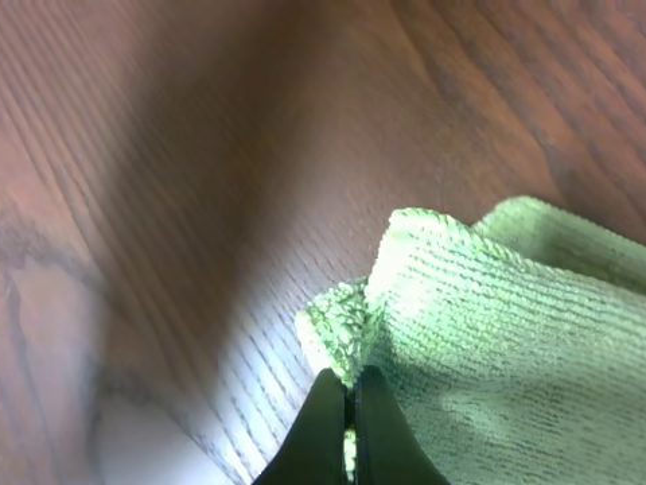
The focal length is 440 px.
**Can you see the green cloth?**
Yes

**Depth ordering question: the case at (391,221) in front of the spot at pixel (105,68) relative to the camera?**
Not in the image

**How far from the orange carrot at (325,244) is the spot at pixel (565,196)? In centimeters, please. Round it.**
Not in this picture

